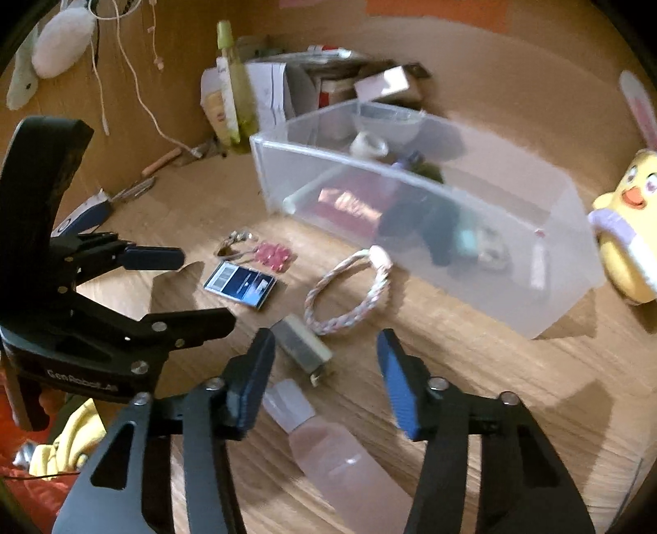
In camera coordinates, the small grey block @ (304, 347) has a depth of 121 mm.
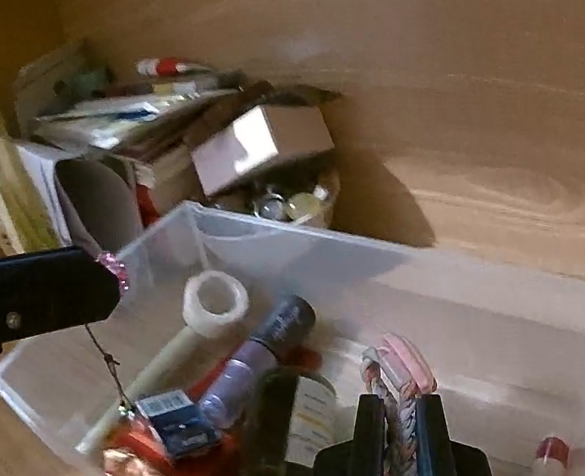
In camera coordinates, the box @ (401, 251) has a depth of 209 mm.
